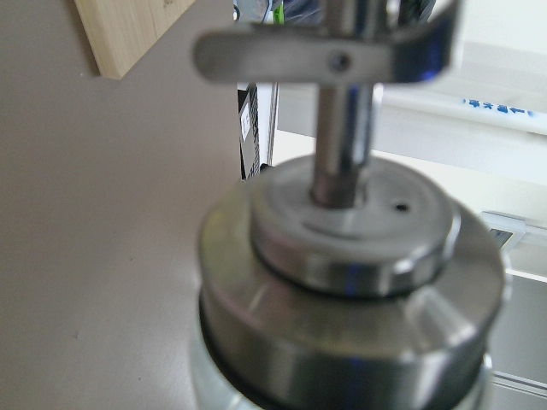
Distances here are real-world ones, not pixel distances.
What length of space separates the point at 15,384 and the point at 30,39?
0.810 ft

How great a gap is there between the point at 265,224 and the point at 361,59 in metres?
0.05

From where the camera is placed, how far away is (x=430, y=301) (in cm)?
10.5

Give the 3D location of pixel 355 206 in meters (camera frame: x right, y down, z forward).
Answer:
(0.024, 0.001, 0.117)

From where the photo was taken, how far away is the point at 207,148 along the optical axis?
0.57 m

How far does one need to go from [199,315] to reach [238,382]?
0.074 feet

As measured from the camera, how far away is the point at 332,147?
4.30 inches

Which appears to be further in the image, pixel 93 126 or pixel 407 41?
pixel 93 126

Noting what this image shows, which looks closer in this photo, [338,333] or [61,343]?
[338,333]

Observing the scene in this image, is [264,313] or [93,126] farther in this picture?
[93,126]

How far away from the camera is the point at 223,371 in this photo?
0.12 m

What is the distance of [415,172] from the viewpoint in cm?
13.4

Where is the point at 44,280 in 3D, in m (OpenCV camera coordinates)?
(-0.175, 0.059, 0.301)

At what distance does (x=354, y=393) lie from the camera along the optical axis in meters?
0.10

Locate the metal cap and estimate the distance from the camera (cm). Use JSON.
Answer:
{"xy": [351, 283], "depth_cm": 10.2}

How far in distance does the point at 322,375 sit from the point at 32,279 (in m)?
0.27

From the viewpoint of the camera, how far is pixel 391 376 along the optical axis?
97 mm

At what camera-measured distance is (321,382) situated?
100 mm
